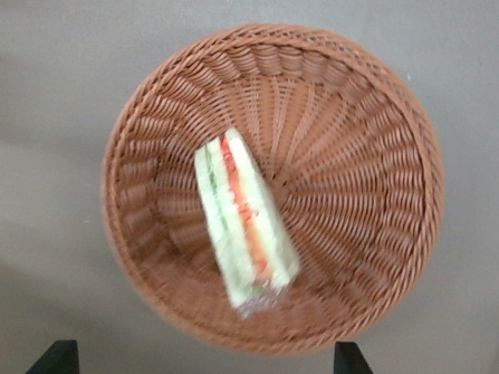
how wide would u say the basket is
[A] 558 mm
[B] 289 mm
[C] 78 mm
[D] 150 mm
B
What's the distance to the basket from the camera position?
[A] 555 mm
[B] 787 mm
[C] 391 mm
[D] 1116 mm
C
